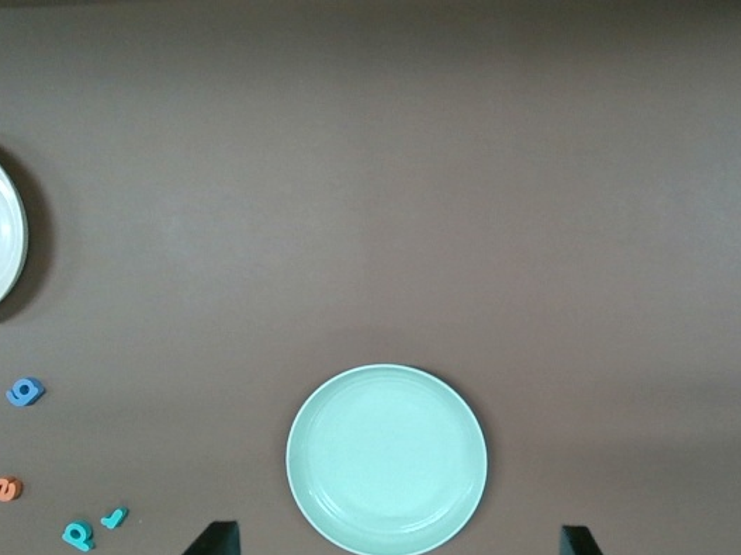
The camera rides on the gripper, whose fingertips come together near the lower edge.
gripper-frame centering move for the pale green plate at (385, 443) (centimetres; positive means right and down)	(-4.1, 9.1)
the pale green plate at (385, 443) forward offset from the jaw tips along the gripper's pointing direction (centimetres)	38.4
